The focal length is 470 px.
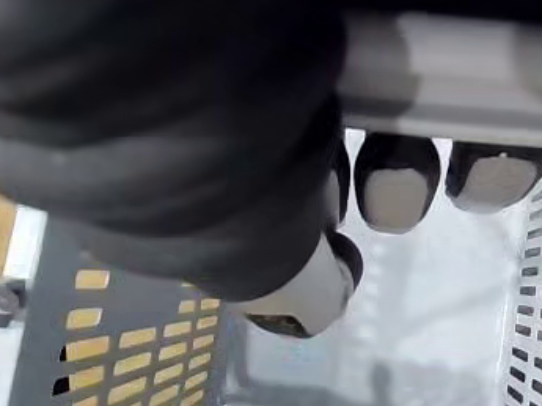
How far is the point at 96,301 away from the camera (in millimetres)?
213

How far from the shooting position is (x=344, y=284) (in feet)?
0.329

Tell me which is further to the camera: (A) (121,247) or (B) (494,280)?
(B) (494,280)

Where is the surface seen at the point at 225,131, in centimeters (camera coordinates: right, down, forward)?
(-0.5, -0.7, 5.1)

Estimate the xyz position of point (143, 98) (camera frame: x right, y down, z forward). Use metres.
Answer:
(-0.012, -0.010, 0.048)

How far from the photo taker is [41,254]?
0.190m

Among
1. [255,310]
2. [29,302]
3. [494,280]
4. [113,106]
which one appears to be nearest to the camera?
[113,106]

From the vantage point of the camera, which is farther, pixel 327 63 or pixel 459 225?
pixel 459 225

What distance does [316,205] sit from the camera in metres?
0.068

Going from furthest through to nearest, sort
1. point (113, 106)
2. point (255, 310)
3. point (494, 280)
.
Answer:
point (494, 280)
point (255, 310)
point (113, 106)

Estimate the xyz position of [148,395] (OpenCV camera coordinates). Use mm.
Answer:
(-67, 106, 263)

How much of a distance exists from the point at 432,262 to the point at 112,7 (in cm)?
30.0

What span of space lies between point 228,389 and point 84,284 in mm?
163

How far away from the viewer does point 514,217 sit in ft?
0.993

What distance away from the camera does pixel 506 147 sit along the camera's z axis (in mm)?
84

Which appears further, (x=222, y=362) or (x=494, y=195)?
(x=222, y=362)

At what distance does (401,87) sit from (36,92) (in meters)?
0.039

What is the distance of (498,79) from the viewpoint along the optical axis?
0.056 metres

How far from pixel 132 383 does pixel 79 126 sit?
23.2 centimetres

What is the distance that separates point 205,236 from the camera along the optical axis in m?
0.061

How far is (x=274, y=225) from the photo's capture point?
0.065m

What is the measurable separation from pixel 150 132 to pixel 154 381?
0.248m
